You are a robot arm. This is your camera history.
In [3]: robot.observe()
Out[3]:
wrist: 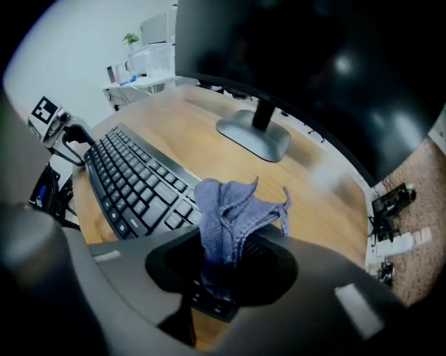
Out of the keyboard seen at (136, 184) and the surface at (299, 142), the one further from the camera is the surface at (299, 142).
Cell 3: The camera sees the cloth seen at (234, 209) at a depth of 8.4 centimetres.
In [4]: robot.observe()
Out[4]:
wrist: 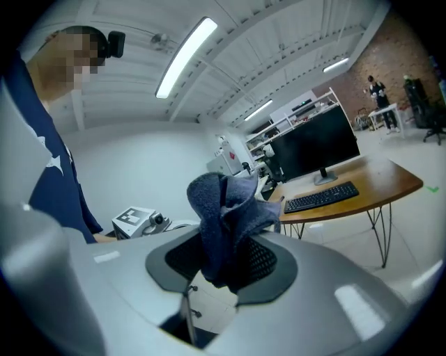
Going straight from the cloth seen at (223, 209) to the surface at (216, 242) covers 3.0 centimetres.
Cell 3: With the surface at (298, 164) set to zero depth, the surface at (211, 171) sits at -4.5 centimetres.
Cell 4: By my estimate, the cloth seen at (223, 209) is 8.6 centimetres from the camera.
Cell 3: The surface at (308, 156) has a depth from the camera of 25.3 centimetres.
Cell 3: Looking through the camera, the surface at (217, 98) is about 37.0 centimetres away.
